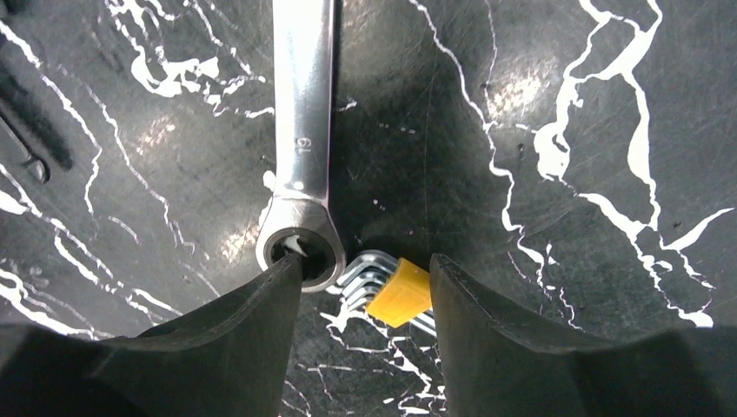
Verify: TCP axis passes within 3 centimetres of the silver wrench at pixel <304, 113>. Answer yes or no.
No.
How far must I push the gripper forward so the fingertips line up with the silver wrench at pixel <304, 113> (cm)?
2.7 centimetres.
